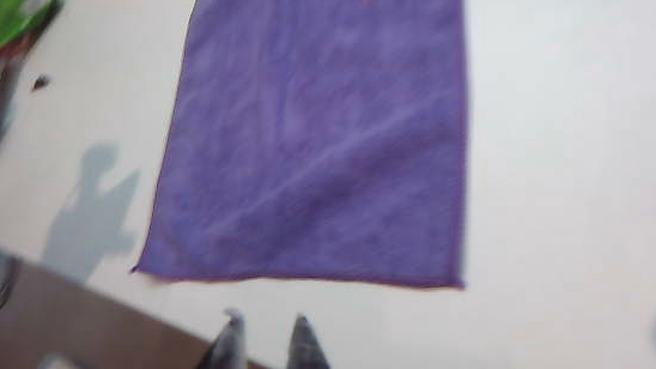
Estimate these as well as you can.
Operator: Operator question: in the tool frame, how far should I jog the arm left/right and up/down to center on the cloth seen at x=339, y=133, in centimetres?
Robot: Move the gripper 1.6 centimeters to the right and 11.9 centimeters down.
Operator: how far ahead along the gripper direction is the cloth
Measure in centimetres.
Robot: Estimated 23.5 centimeters.
